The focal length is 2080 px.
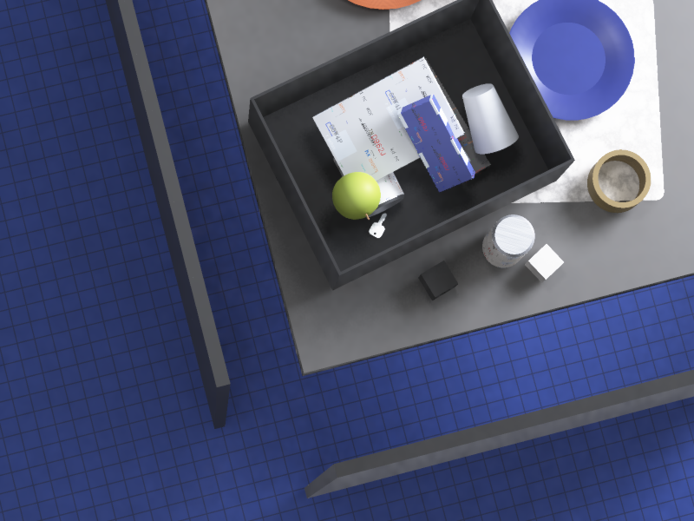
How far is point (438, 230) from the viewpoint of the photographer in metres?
3.163

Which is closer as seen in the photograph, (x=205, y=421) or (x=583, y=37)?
(x=583, y=37)

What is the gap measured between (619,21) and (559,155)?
284 millimetres

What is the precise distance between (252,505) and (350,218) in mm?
845

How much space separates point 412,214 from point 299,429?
696 mm

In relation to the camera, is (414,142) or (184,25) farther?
(184,25)

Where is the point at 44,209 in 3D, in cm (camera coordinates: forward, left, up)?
(386.2, 56.2, 9.4)

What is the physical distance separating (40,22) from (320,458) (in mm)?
974

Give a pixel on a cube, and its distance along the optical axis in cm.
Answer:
(544, 263), 325.2 cm

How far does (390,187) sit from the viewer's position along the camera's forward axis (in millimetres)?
3219

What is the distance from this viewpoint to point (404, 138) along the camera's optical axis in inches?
125.30

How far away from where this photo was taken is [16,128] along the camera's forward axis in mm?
3880

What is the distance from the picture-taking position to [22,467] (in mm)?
3790

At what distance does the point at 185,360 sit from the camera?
383.8 cm

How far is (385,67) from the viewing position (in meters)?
3.318

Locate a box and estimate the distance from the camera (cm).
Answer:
(435, 143), 316.6 cm

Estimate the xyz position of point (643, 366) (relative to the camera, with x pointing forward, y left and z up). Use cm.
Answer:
(389.4, -55.5, -19.9)

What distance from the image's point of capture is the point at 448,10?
10.483 feet
